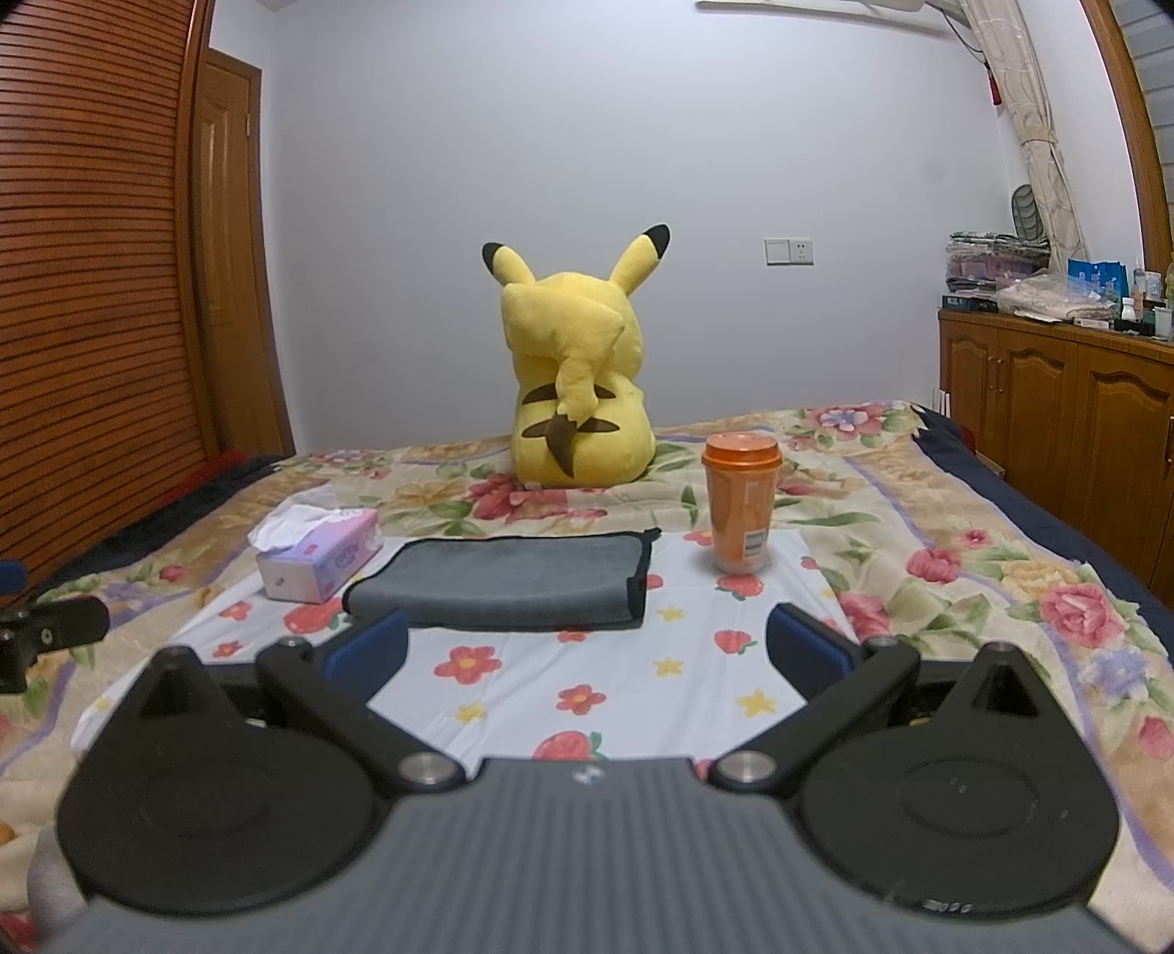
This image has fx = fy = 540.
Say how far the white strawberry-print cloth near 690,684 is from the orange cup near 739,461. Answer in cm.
21.5 centimetres
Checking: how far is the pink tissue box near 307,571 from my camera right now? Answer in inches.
20.5 inches
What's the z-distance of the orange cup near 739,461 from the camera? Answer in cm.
49.6 centimetres
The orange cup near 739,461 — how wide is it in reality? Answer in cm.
6.3 centimetres
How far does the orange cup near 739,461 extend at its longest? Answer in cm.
14.2 centimetres
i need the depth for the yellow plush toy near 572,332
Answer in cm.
78.6 centimetres
